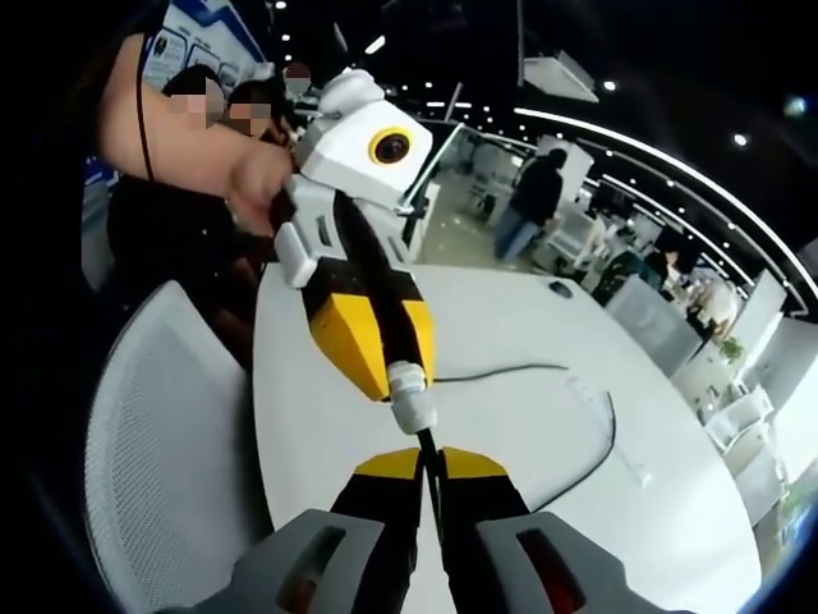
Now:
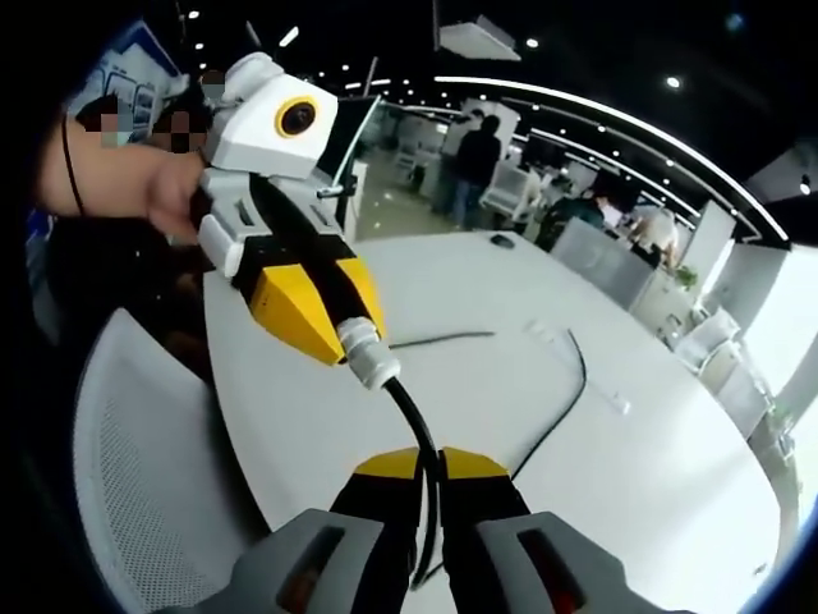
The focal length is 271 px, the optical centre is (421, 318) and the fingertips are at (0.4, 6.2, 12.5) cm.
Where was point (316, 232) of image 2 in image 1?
[389, 266]
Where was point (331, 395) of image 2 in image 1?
[362, 415]
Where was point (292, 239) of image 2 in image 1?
[364, 270]
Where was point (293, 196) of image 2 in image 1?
[374, 223]
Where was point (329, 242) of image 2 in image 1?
[399, 279]
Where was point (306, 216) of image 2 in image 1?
[382, 247]
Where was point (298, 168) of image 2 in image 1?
[384, 195]
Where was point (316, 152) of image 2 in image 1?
[403, 185]
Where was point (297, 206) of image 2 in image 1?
[375, 235]
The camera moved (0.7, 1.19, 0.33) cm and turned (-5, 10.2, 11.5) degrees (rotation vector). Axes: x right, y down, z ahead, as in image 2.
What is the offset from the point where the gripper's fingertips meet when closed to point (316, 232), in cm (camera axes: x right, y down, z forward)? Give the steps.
Same point in image 1: (389, 266)
Lens distortion: too large to triangulate
Depth by eye: about 14.0 cm
Right of the camera: about -6.0 cm
Down from the camera: about -4.9 cm
From the fingertips = (right, down, depth) - fingertips = (-6.0, -4.9, 14.0) - (0.4, 6.2, 12.5) = (-6.4, -11.1, 1.5) cm
Would closing now pinch that exact spot? no
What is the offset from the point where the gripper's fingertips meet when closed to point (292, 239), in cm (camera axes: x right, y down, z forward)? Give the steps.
Same point in image 1: (364, 270)
Lens distortion: too large to triangulate
Depth by eye: about 13.5 cm
Right of the camera: about -7.3 cm
Down from the camera: about -4.4 cm
From the fingertips = (right, down, depth) - fingertips = (-7.3, -4.4, 13.5) - (0.4, 6.2, 12.5) = (-7.7, -10.6, 1.0) cm
Would closing now pinch that exact spot? no
